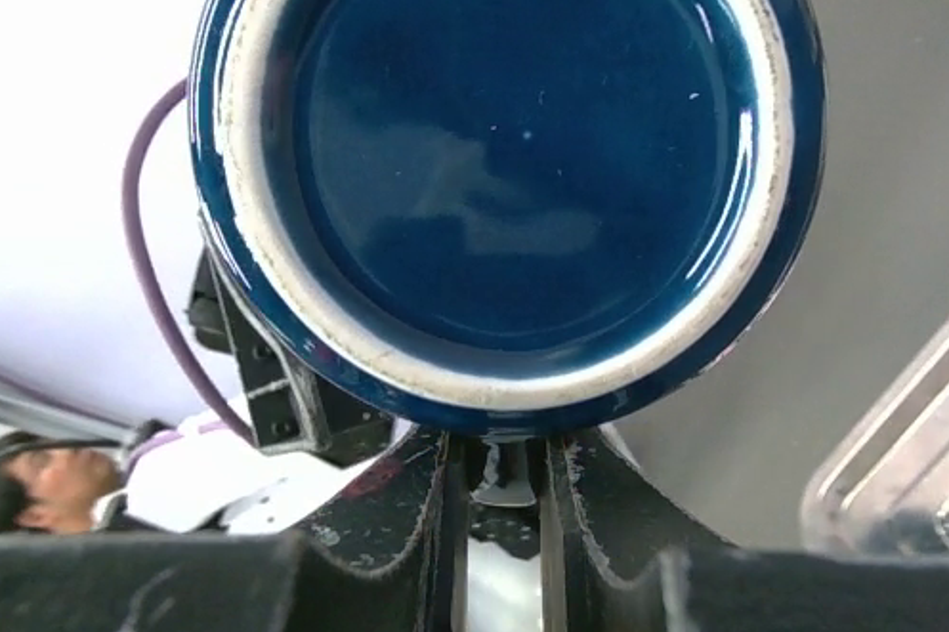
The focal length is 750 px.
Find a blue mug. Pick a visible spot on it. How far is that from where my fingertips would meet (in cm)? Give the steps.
Where the fingertips would meet: at (513, 390), depth ≈ 14.9 cm
Blue mug: at (508, 77), depth ≈ 9.6 cm
Ahead = object depth - fingertip depth = 9.6 - 14.9 = -5.3 cm
Right of the fingertips ≈ 0.1 cm
Down from the fingertips ≈ -4.7 cm
Straight-line distance = sqrt(ahead^2 + right^2 + down^2) = sqrt((-5.3)^2 + 0.1^2 + (-4.7)^2) = 7.1 cm
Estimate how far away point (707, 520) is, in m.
0.510
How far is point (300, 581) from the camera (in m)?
0.033
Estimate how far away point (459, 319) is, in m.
0.102
